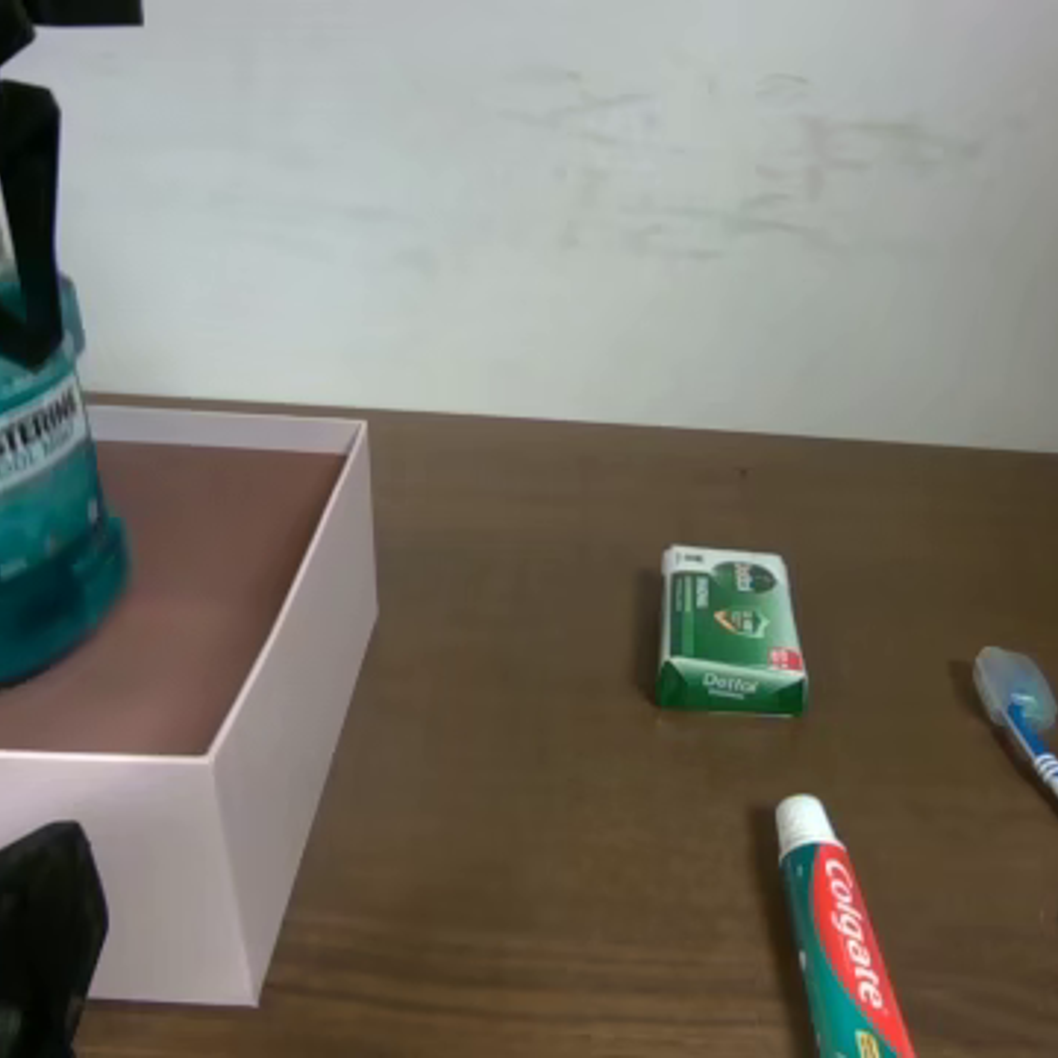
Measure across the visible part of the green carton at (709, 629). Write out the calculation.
True size ≈ 5.3 cm
Opposite edges: (662, 627), (794, 634)
Apparent size = √((794 − 662)² + (634 − 627)²) = 132 px
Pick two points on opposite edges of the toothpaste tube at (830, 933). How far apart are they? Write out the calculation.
True size ≈ 2.1 cm
Opposite edges: (797, 943), (868, 922)
Apparent size = √((868 − 797)² + (943 − 922)²) = 74 px
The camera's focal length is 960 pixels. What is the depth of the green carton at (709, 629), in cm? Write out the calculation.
Depth = focal length × true size / apparent size = 960 × 5.3 / 132 = 38.5 cm
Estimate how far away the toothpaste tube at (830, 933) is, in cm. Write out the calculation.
Depth = focal length × true size / apparent size = 960 × 2.1 / 74 = 27.2 cm
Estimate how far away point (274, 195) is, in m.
0.565
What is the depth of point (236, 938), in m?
0.245
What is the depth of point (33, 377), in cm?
29.6
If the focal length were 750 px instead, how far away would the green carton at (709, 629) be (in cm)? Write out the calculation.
Depth = focal length × true size / apparent size = 750 × 5.3 / 132 = 30.1 cm
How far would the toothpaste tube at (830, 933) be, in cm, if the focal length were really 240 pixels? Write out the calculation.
Depth = focal length × true size / apparent size = 240 × 2.1 / 74 = 6.8 cm
